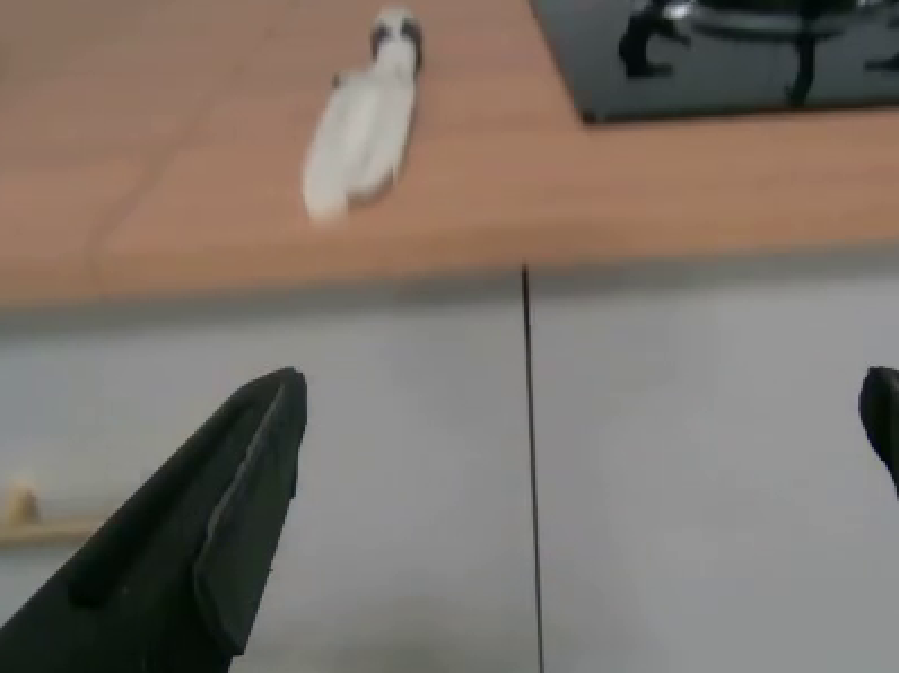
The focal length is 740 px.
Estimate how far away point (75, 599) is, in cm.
7.7
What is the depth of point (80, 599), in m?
0.08
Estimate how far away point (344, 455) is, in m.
0.40
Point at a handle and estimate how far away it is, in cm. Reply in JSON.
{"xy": [12, 534], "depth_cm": 38.1}
